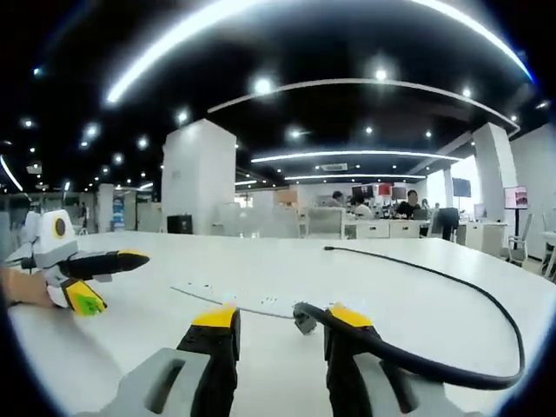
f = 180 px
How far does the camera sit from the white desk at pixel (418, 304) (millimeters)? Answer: 176
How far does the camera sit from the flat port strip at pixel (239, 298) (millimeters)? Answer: 246
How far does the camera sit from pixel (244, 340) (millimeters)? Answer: 152
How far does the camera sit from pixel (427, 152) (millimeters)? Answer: 3907
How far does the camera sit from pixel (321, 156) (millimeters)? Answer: 4940
